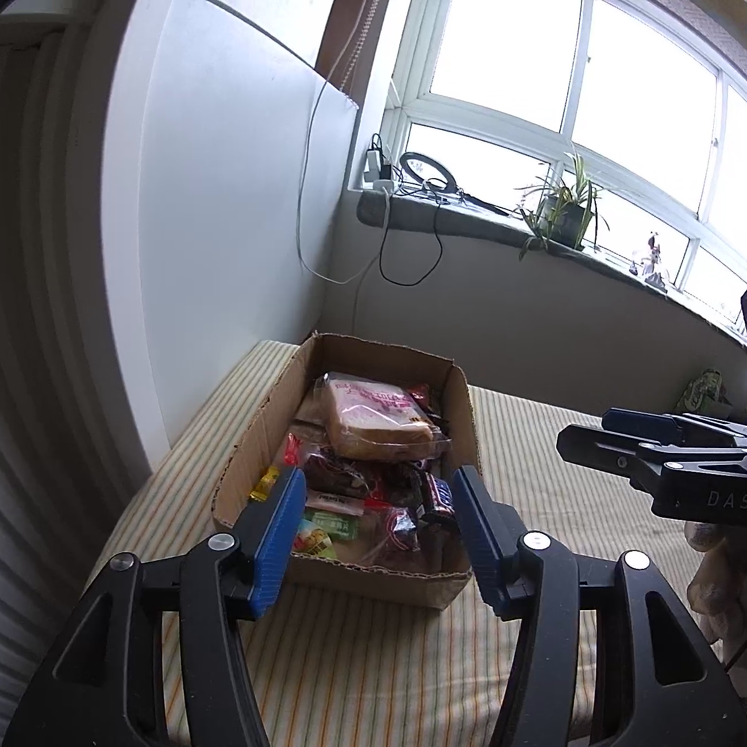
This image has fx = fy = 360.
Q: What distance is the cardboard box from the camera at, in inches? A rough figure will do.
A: 16
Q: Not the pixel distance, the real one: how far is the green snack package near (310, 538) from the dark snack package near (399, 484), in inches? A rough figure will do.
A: 4
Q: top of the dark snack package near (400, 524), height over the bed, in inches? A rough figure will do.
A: 2
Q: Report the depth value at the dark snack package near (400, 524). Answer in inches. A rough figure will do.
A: 9
